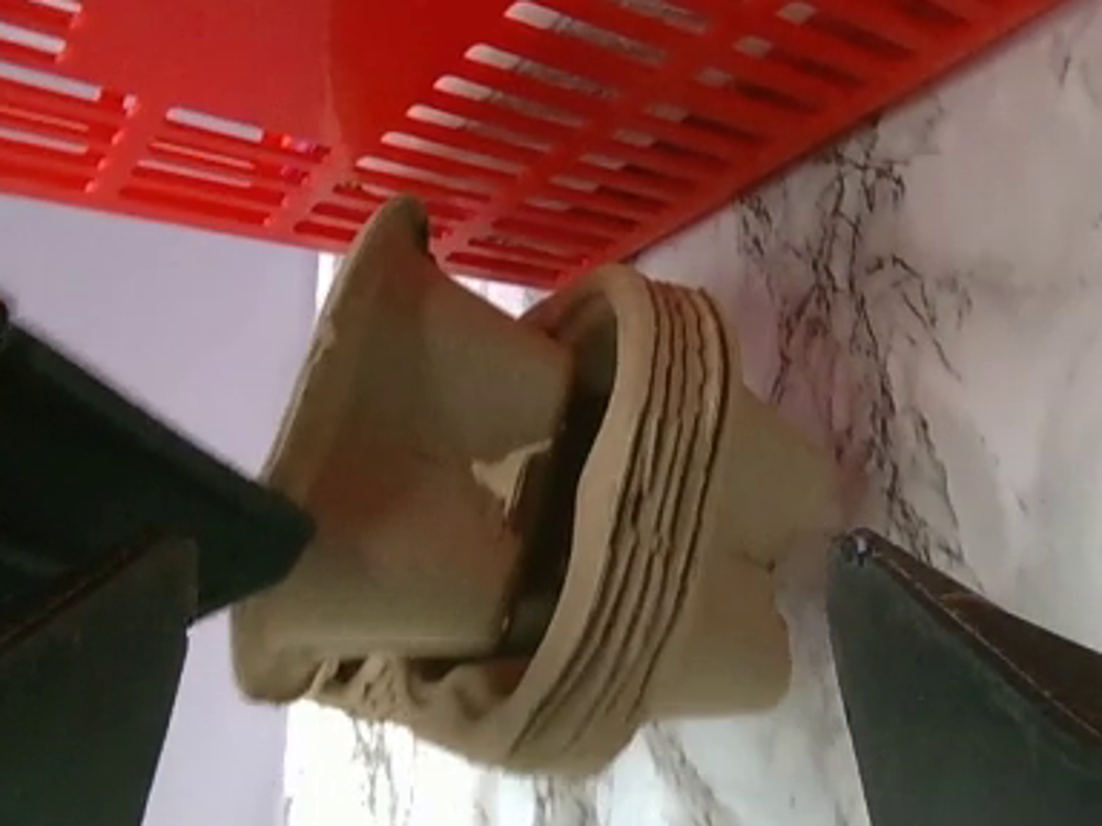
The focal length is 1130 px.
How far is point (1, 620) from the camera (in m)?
0.110
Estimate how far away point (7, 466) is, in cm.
14.0
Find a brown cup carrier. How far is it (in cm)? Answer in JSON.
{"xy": [558, 500], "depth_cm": 22.0}
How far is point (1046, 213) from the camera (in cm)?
24.8
